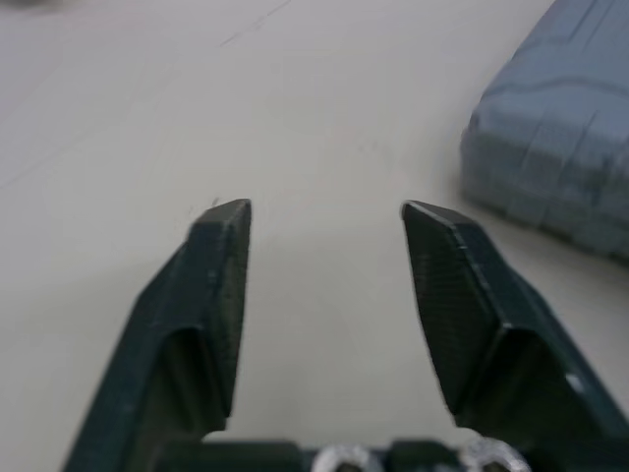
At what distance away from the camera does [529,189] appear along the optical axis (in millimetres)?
145

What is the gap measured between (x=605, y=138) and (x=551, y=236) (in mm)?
42

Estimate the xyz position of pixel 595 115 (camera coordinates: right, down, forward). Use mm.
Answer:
(99, -43, 134)

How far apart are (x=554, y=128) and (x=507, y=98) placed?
23 millimetres

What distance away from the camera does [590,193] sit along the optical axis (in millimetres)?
131

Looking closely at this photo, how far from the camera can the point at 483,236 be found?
2.79 inches

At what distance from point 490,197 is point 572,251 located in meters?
0.036

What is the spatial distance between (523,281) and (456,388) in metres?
0.023

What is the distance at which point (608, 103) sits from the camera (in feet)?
0.451

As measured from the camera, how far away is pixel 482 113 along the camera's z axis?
0.491 feet

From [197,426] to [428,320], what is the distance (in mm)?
49

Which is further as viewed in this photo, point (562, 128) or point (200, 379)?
point (562, 128)

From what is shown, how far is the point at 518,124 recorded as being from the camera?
0.141 m

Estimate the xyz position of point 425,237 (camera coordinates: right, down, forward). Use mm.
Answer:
(24, 0, 84)

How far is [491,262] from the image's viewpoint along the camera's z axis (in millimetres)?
65

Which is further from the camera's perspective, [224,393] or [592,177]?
[592,177]

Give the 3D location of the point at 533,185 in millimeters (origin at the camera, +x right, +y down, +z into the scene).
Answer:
(82, -19, 143)

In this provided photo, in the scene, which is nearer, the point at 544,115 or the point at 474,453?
the point at 474,453

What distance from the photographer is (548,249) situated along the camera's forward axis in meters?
0.149

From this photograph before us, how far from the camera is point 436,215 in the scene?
79 mm
